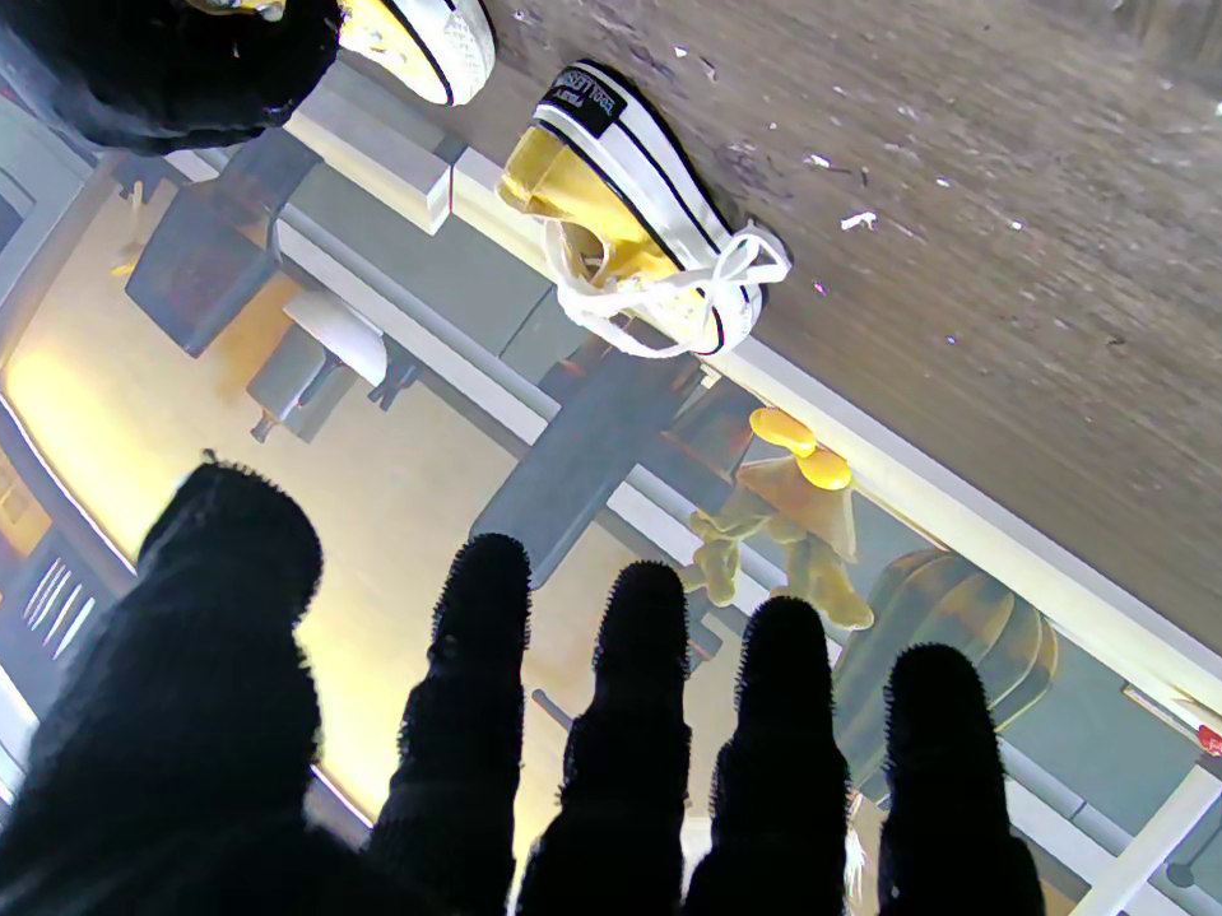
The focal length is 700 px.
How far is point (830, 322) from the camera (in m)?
0.41
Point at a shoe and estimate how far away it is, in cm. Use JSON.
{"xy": [647, 255], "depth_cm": 35.4}
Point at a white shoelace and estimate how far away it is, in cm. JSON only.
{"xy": [591, 302], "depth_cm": 36.8}
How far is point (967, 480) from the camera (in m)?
0.52
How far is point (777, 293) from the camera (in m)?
0.43
